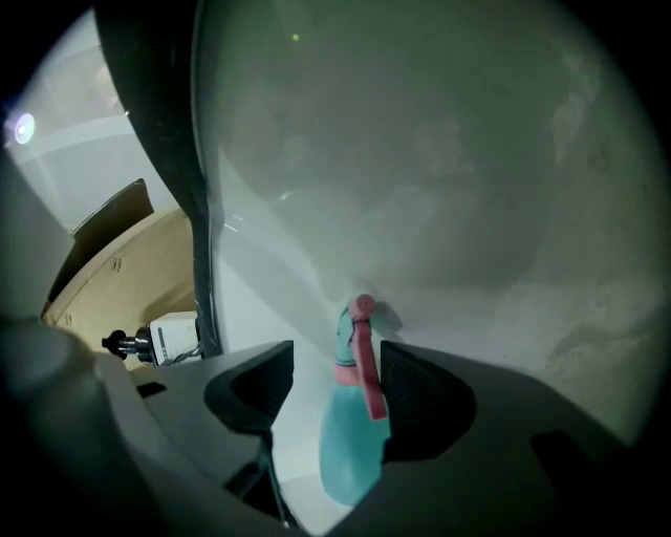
[INFO] camera depth of point 188,280: 7 inches
[INFO] distance from camera to point 219,216: 5 inches
[INFO] point 188,280 to point 229,292 dist: 5 inches
[INFO] Euclidean distance point 268,320 to point 201,245: 4 inches
[INFO] point 362,336 distance from viewpoint: 4 inches
[INFO] viewer distance to point 229,292: 5 inches
[INFO] point 268,320 z distance from camera: 6 inches
